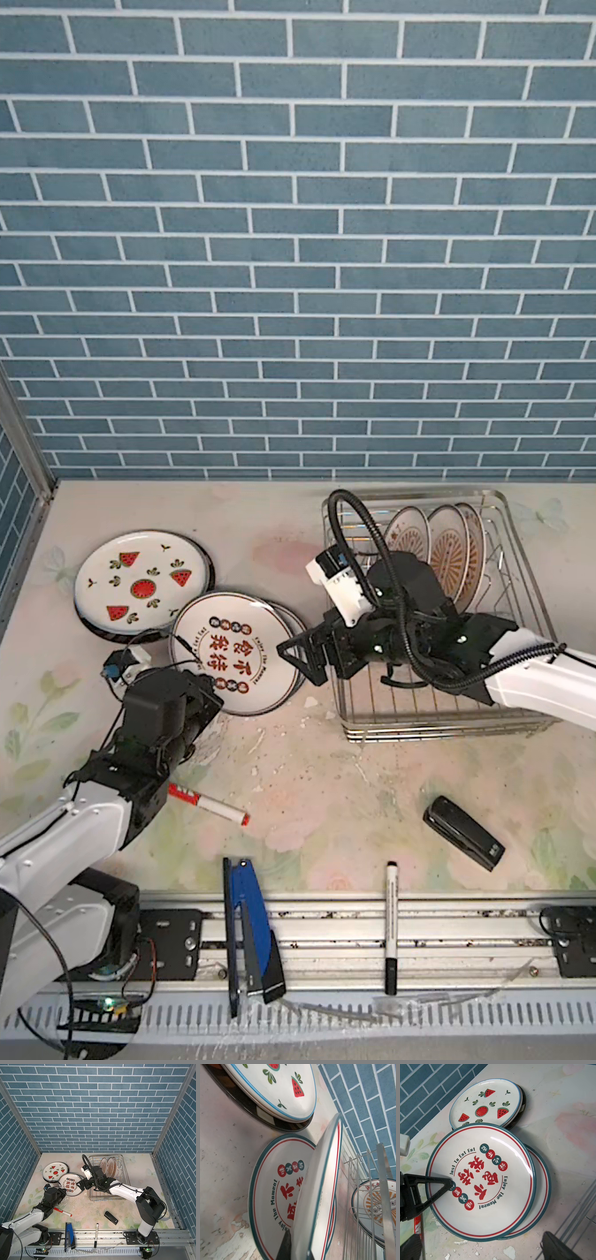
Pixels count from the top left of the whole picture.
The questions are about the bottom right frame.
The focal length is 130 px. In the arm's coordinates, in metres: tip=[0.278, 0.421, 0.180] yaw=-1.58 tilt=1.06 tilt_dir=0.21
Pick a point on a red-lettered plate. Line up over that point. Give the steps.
Red-lettered plate: pixel (481, 1181)
Going straight down, the gripper lands at: (511, 1245)
Offset right in the picture ~ -0.031 m
Offset up in the picture ~ 0.094 m
Picture right, in the arm's axes = (cos(yaw), sin(yaw)) = (cos(-1.58), sin(-1.58)) = (-0.009, -1.000)
Picture up, in the arm's axes = (-sin(yaw), cos(yaw)) = (1.000, -0.009)
Move = offset right * picture right + offset up * picture up = -0.031 * (-0.009, -1.000) + 0.094 * (1.000, -0.009) = (0.094, 0.030) m
Goal = tip + move = (0.278, 0.421) + (0.094, 0.030) = (0.372, 0.451) m
Distance to move = sqrt(0.094**2 + 0.030**2) = 0.099 m
Lined up before moving (within 0.02 m)? 0.099 >= 0.02, so no
